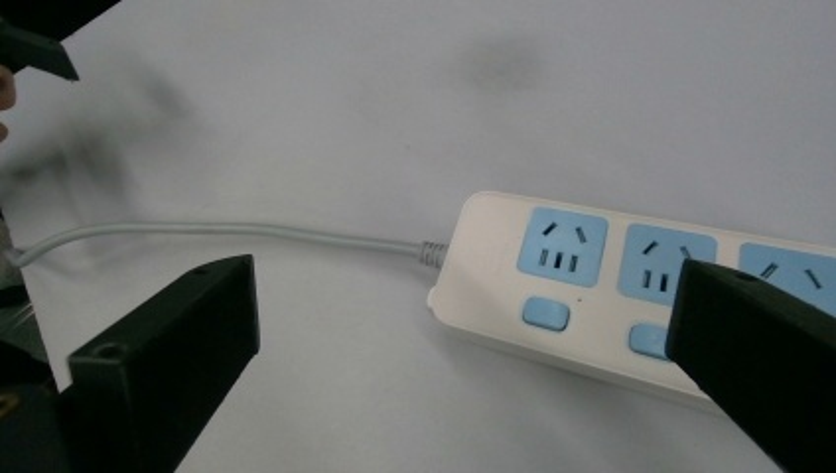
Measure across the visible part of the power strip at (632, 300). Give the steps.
True span ≈ 7.1 cm
Endpoints: (618, 382), (647, 217)
Span in pixels = sqrt((647 - 618)^2 + (382 - 217)^2) = 168 px
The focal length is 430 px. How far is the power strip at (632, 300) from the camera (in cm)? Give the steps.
Distance from the camera = focal length * true span / span in pixels = 430 * 7.1 / 168 = 18.2 cm
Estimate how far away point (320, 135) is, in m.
0.299
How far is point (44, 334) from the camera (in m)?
0.282
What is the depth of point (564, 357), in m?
0.170
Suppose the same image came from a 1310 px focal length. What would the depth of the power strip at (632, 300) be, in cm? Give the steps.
Distance from the camera = focal length * true span / span in pixels = 1310 * 7.1 / 168 = 55.4 cm
